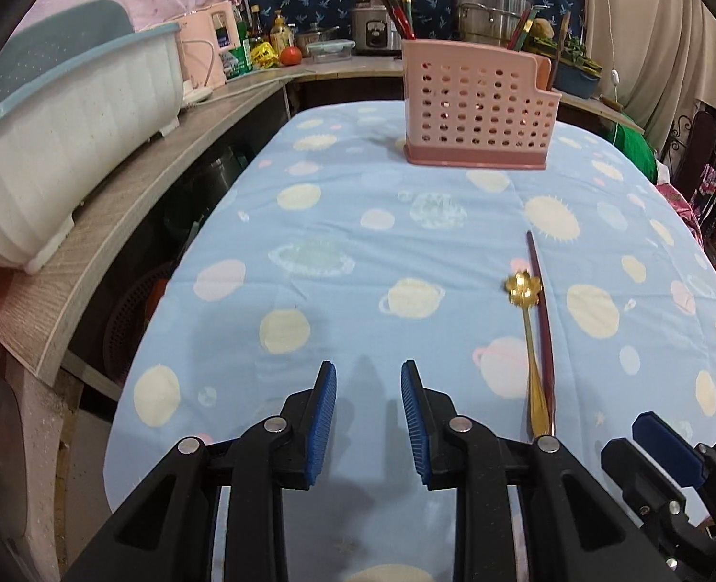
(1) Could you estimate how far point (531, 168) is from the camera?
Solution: 30 cm
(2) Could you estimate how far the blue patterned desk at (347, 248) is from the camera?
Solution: 23 cm
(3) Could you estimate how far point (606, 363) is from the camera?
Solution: 15 cm
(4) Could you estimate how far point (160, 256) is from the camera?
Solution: 57 cm
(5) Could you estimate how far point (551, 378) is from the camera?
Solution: 15 cm
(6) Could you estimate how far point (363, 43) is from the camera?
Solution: 73 cm
